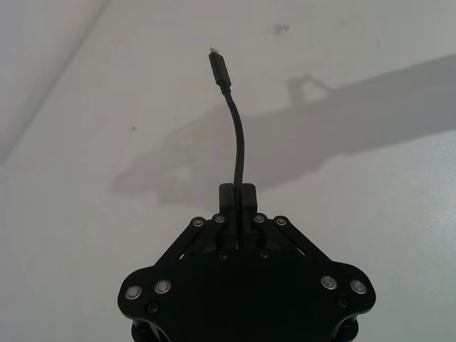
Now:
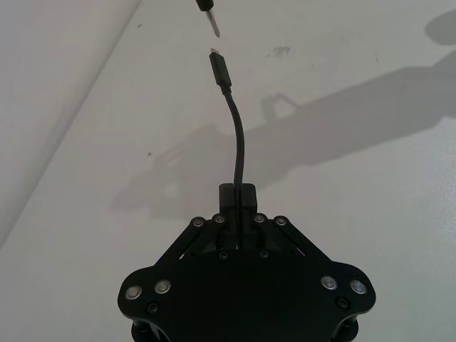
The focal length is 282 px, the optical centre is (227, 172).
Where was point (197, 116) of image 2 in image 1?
[190, 95]
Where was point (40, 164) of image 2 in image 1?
[18, 135]
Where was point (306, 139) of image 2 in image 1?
[303, 123]
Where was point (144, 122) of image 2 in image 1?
[133, 97]
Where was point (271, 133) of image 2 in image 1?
[266, 116]
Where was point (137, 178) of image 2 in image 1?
[124, 155]
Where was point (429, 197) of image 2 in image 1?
[425, 188]
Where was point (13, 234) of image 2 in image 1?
out of view
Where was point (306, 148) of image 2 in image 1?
[303, 133]
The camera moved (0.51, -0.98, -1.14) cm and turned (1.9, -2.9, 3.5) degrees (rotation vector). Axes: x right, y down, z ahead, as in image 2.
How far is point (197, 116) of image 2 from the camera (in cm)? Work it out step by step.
Same point in image 1: (190, 95)
Lens distortion: small
Without the rotation = (190, 95) rotated by (-1.9, 2.9, -3.5) degrees = (200, 107)
Shift in y = 107 - 116 = -9 px, too small to triangulate
Depth by eye ≈ 37.9 cm
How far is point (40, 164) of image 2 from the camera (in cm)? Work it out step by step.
Same point in image 1: (18, 135)
Lens distortion: small
Without the rotation = (18, 135) rotated by (-1.9, 2.9, -3.5) degrees = (38, 157)
Shift in y = 157 - 164 = -7 px, too small to triangulate
Depth by eye ≈ 42.5 cm
